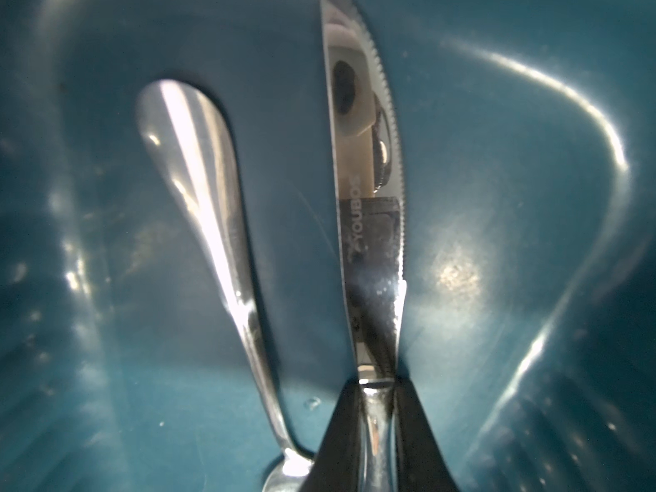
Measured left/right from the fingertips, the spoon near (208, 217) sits 3.8 cm to the left.
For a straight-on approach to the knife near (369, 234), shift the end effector 0.0 cm to the right and 5.7 cm up.
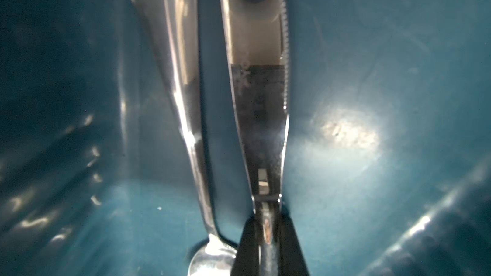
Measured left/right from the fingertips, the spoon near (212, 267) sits 2.6 cm to the left.
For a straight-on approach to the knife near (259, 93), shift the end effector 0.1 cm to the left and 6.5 cm up.
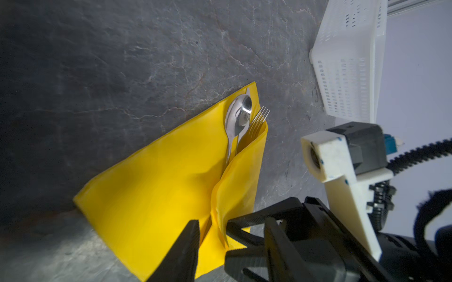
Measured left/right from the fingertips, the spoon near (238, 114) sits 1.3 cm to the right.
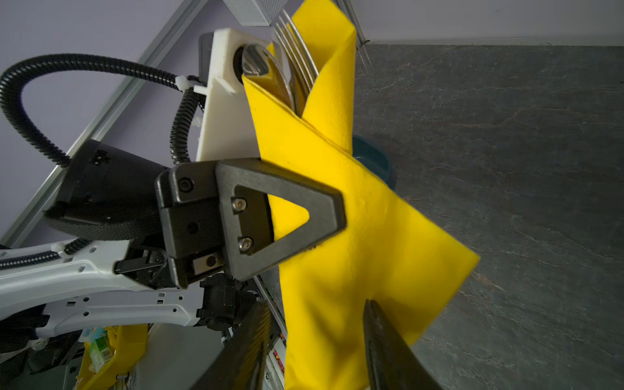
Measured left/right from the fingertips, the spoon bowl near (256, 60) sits 2.9 cm to the left.
